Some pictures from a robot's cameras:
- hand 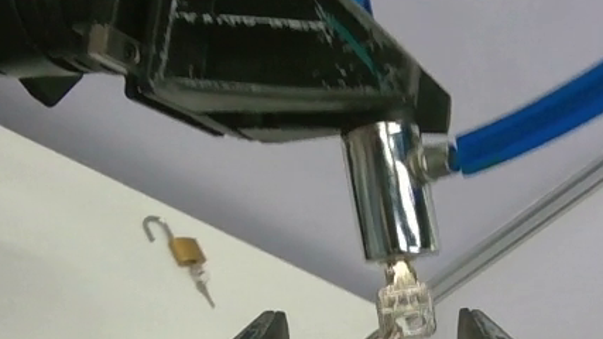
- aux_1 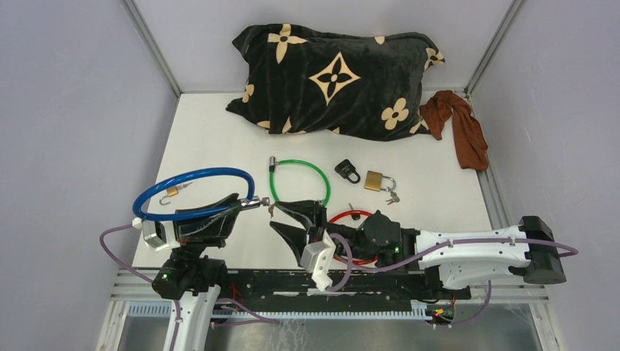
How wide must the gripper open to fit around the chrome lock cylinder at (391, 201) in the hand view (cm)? 2
